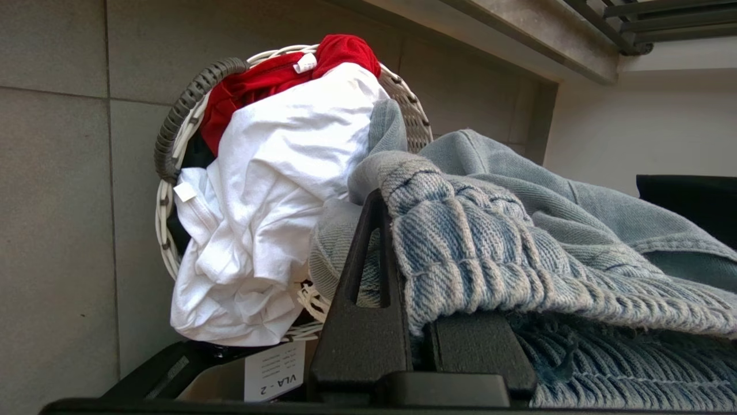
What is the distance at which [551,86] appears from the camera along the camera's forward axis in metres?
1.359

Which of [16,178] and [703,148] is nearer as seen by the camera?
[16,178]

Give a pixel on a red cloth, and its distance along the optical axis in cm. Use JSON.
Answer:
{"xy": [271, 80], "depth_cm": 35.2}

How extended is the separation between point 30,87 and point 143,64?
0.147 metres

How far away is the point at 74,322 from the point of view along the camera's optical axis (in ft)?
1.997

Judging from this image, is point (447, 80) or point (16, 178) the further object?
point (447, 80)

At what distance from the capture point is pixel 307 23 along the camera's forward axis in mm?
752

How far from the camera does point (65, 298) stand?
0.592m

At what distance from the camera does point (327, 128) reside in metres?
0.353

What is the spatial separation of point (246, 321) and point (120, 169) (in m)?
0.375

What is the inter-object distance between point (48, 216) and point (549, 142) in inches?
57.09

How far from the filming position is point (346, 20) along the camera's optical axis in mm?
806

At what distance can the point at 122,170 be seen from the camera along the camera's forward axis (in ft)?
1.978

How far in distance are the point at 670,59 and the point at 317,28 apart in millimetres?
1009

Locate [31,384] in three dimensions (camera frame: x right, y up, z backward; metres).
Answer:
(-0.537, -0.273, -0.591)

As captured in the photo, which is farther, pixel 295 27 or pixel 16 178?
pixel 295 27

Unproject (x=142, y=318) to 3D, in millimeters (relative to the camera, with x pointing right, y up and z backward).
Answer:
(-415, -194, -681)

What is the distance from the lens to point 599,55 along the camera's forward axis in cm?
103.1
